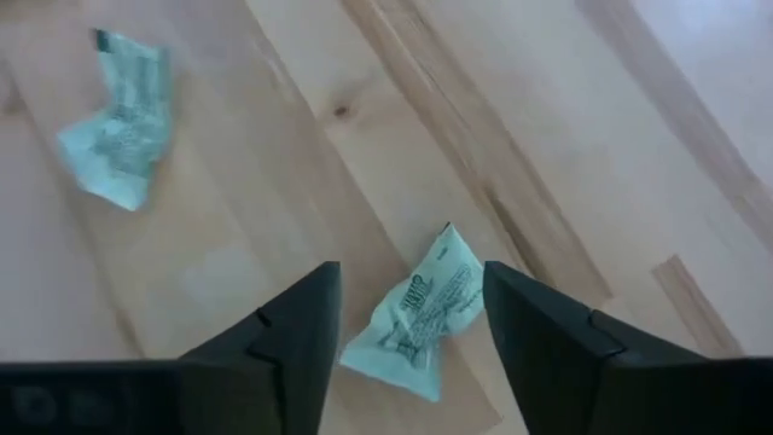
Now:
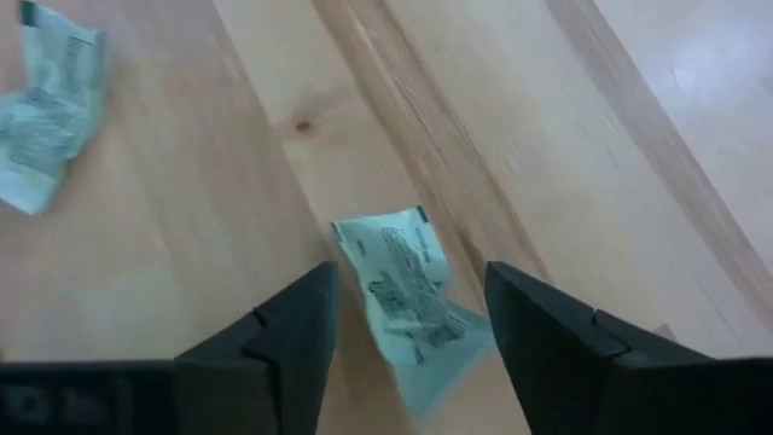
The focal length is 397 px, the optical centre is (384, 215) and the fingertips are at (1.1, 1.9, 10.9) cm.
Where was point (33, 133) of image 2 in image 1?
[123, 144]
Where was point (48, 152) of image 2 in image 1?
[138, 158]
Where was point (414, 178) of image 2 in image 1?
[445, 148]
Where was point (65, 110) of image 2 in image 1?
[144, 121]
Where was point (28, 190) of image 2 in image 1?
[127, 191]
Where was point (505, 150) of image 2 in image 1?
[521, 111]
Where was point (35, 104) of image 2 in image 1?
[120, 119]
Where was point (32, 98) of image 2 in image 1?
[117, 114]
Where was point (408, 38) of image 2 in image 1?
[425, 17]
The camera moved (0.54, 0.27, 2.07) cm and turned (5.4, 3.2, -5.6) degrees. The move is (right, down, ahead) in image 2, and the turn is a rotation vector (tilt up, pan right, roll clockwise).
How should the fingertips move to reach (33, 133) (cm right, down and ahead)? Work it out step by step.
Match in image 1: (123, 144)
Lens distortion: small
Without the rotation = (123, 144) rotated by (-5.4, -3.2, 5.6) degrees = (101, 153)
Shift in x = 101 - 33 = 68 px
Pixels from centre = 101 - 384 = -283 px
Depth = (focal length * move right - pixels from centre * move ahead) / shift = (397 * 0.54 - (-283) * 2.07) / 68 = (214.38 - (-585.81)) / 68 = 800.19 / 68 = 11.8 cm
Right of the camera ≈ -10.6 cm
Down from the camera ≈ -2.5 cm
From the fingertips = (right, down, depth) - fingertips = (-10.6, -2.5, 11.8) - (1.1, 1.9, 10.9) = (-11.7, -4.4, 0.9) cm
Would closing now pinch that exact spot? no
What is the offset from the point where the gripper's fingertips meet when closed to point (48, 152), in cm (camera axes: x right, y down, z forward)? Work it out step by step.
Match in image 1: (138, 158)
Lens distortion: small
Without the rotation = (138, 158) rotated by (-5.4, -3.2, 5.6) degrees = (115, 169)
Shift in x = 115 - 48 = 67 px
Pixels from centre = 115 - 384 = -269 px
Depth = (focal length * move right - pixels from centre * move ahead) / shift = (397 * 0.54 - (-269) * 2.07) / 67 = (214.38 - (-556.83)) / 67 = 771.21 / 67 = 11.5 cm
Right of the camera ≈ -9.9 cm
Down from the camera ≈ -1.8 cm
From the fingertips = (right, down, depth) - fingertips = (-9.9, -1.8, 11.5) - (1.1, 1.9, 10.9) = (-11.0, -3.7, 0.6) cm
Would closing now pinch that exact spot? no
